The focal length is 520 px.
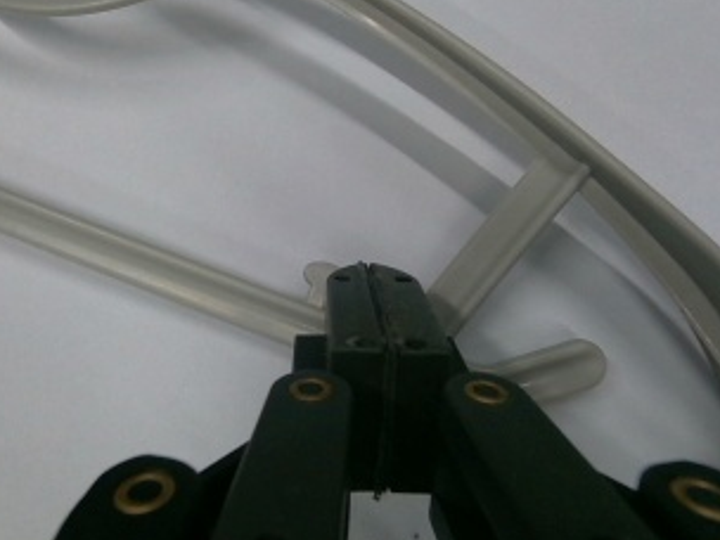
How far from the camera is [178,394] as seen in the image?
11.3cm

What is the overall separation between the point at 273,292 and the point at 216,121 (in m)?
0.06

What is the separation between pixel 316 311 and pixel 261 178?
51 mm

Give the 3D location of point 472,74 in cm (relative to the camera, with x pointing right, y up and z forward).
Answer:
(2.8, 4.8, 13.0)

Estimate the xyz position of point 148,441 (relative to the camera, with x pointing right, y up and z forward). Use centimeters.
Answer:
(-4.7, -3.8, 11.0)

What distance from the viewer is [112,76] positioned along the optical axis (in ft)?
0.48

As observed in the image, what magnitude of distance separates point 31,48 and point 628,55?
178 mm

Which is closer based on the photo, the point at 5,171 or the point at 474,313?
the point at 474,313

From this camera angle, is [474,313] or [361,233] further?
[361,233]

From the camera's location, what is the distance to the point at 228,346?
0.12 m

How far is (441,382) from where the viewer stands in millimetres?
76

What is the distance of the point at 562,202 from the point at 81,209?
0.12 metres

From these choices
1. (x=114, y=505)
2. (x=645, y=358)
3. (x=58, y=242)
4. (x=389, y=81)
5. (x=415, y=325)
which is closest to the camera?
(x=114, y=505)

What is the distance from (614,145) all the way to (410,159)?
53 millimetres

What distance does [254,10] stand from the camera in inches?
6.15

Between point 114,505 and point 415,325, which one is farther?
point 415,325

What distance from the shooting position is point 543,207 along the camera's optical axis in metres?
0.10

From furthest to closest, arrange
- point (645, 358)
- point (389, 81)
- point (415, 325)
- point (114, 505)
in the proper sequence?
1. point (389, 81)
2. point (645, 358)
3. point (415, 325)
4. point (114, 505)

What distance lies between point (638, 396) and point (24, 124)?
0.17m

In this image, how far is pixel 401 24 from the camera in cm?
14.1

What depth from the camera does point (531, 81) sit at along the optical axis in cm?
14.5

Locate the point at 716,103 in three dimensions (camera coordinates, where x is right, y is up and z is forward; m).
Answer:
(0.094, 0.045, 0.145)

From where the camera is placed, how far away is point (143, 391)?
0.372 ft
